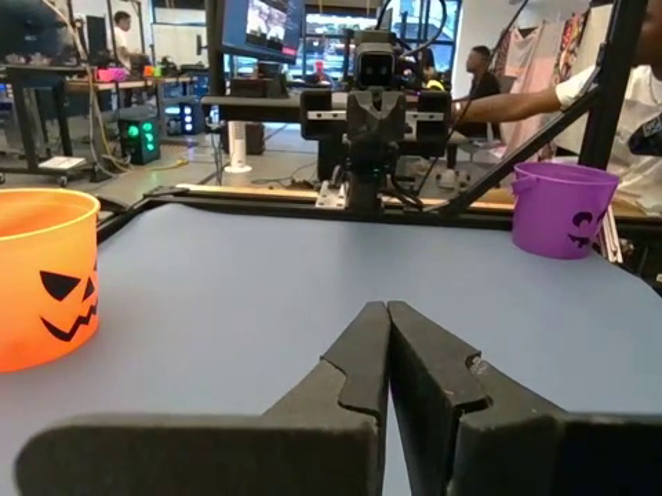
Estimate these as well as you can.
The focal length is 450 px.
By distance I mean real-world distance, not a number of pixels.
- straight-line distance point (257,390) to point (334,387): 12.2 inches
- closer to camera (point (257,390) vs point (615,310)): point (257,390)
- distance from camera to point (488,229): 29.9 inches
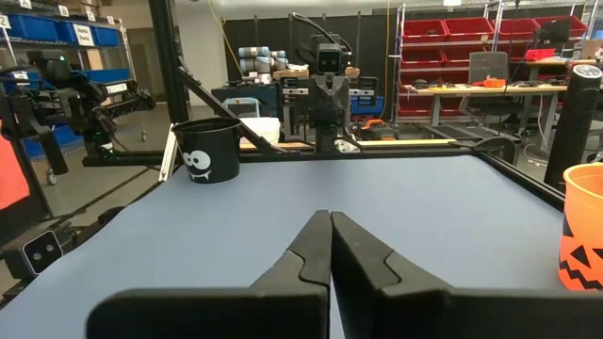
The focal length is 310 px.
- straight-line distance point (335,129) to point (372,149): 5.0 inches
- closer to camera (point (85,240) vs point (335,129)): point (85,240)
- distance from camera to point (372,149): 31.8 inches
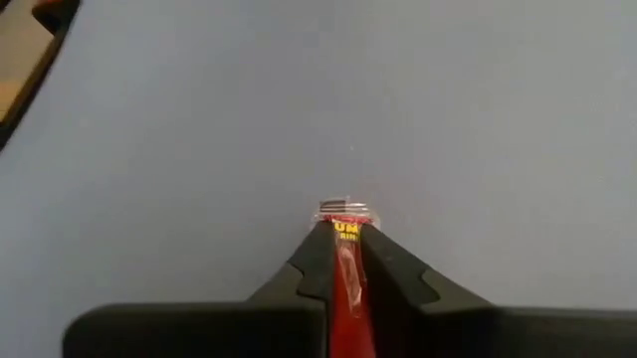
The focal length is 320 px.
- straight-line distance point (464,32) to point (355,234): 4.6 inches
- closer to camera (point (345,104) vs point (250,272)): point (250,272)
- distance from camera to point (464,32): 6.0 inches
